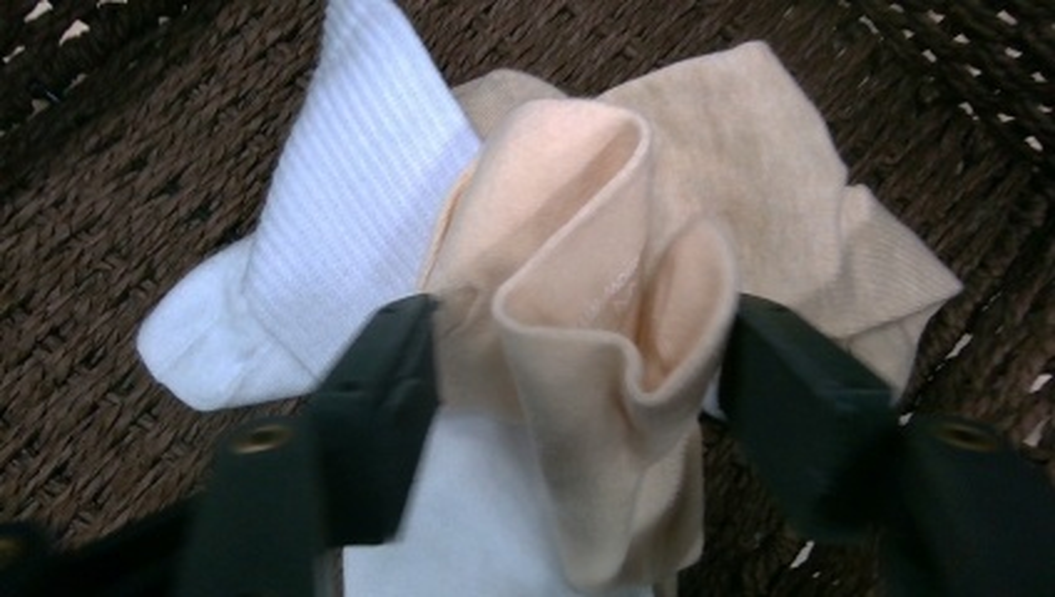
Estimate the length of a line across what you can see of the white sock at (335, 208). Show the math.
Actual size ≈ 10.2 cm
Edge pixels: (221, 406), (426, 53)
Size in the image = √((426 − 221)² + (406 − 53)²) = 408 px
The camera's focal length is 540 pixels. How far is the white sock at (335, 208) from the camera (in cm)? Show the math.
Depth = focal length × actual size ÷ size in the image = 540 × 10.2 ÷ 408 = 13.5 cm
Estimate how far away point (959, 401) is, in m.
0.14
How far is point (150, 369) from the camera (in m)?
0.14
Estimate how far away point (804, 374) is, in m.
0.07
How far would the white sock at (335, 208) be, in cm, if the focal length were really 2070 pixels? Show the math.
Depth = focal length × actual size ÷ size in the image = 2070 × 10.2 ÷ 408 = 51.8 cm
